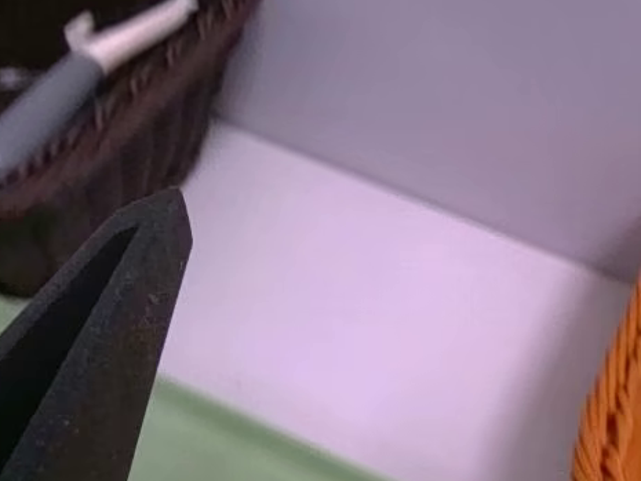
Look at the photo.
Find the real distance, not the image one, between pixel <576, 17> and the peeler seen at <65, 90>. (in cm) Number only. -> 21.7
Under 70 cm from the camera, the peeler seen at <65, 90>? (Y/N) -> Y
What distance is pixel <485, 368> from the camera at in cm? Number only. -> 40.1
